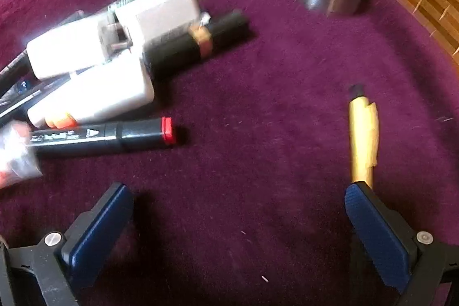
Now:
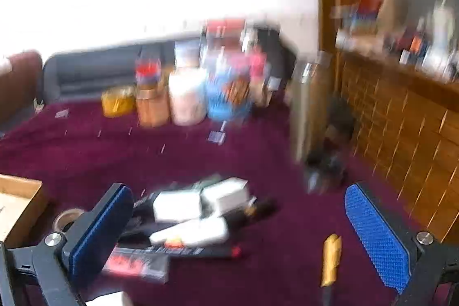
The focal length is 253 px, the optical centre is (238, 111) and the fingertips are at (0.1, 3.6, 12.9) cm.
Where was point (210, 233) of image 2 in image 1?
[121, 93]
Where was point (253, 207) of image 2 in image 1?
[209, 29]
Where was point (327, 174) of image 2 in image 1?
out of view
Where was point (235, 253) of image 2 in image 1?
[168, 131]
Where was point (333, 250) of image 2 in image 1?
[366, 128]
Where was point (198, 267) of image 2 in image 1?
[106, 164]
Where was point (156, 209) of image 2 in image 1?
[30, 56]
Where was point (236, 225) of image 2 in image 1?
[172, 66]
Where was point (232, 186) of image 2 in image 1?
out of view
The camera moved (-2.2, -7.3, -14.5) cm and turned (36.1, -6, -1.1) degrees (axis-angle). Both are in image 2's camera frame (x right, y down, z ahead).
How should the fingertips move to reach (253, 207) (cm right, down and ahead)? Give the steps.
Same point in image 1: (209, 29)
Lens distortion: too large to triangulate
Estimated depth ≈ 31.0 cm
Right of the camera ≈ 2.0 cm
Down from the camera ≈ 12.5 cm
Offset = (right, down, depth) − fingertips = (2.0, 12.5, 31.0) − (0.1, 3.6, 12.9) = (1.9, 8.9, 18.1) cm
Would closing now pinch that exact spot? no
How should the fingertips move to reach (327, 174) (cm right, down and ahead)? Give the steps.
Same point in image 1: out of view, so can't triangulate
Estimated depth ≈ 34.5 cm
Right of the camera ≈ 13.1 cm
Down from the camera ≈ 9.3 cm
Offset = (right, down, depth) − fingertips = (13.1, 9.3, 34.5) − (0.1, 3.6, 12.9) = (13.0, 5.7, 21.6) cm
Would closing now pinch that exact spot? no
